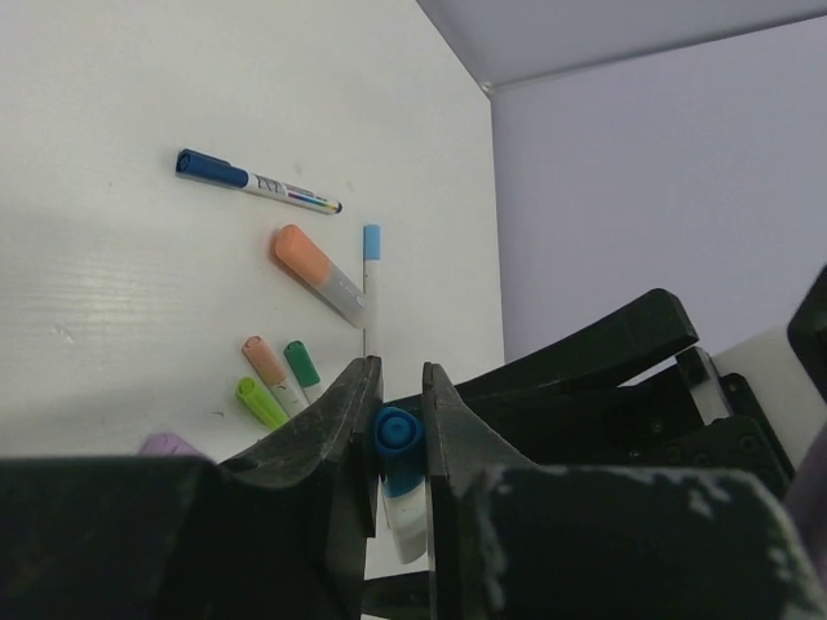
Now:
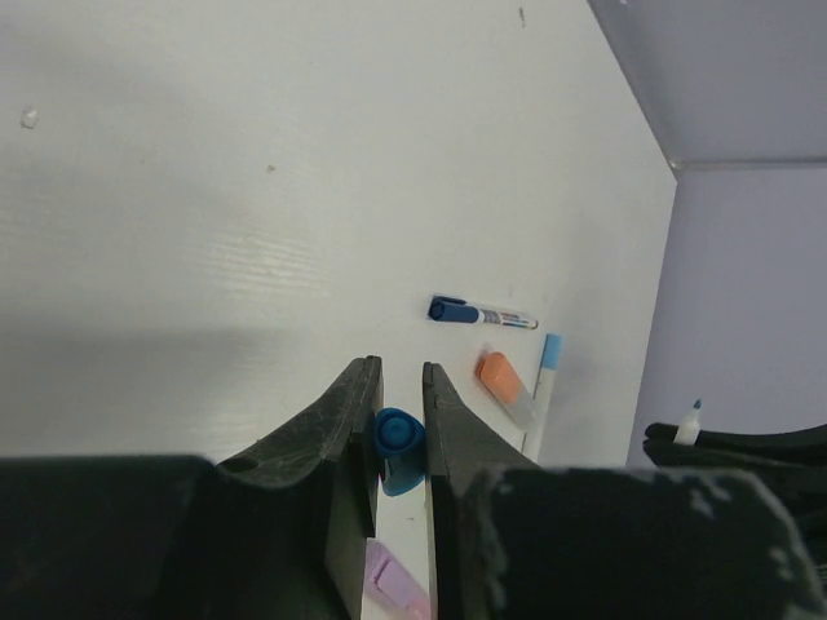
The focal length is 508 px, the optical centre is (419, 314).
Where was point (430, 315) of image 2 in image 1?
[178, 169]
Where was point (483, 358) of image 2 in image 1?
[276, 235]
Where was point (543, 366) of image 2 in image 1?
[366, 258]
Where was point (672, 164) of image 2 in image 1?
[484, 88]
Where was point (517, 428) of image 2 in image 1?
[347, 321]
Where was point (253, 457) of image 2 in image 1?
on the gripper
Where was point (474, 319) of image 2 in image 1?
[243, 182]
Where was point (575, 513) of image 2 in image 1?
on the gripper
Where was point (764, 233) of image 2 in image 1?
[574, 134]
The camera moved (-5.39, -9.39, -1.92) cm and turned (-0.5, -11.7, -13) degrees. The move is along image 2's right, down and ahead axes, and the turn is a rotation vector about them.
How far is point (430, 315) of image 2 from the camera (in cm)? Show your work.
In image 1: (178, 169)
Lens distortion: small
Without the rotation = (178, 169) rotated by (0.5, 11.7, 13) degrees = (330, 137)
Parallax in y = 137 - 315 = -178 px
Pixels from centre = 137 - 314 = -177 px
Depth = (focal length × move down - pixels from centre × move ahead) / parallax = (508 × (-9.39) - (-177) × (-1.92)) / (-178) = (-4770.12 - 339.84) / (-178) = -5109.96 / (-178) = 28.7 cm
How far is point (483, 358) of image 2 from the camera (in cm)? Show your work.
In image 1: (276, 235)
Lens distortion: small
Without the rotation = (276, 235) rotated by (0.5, 11.7, 13) degrees = (403, 215)
Parallax in y = 215 - 358 = -143 px
Pixels from centre = 215 - 314 = -99 px
Depth = (focal length × move down - pixels from centre × move ahead) / parallax = (508 × (-9.39) - (-99) × (-1.92)) / (-143) = (-4770.12 - 190.08) / (-143) = -4960.2 / (-143) = 34.7 cm
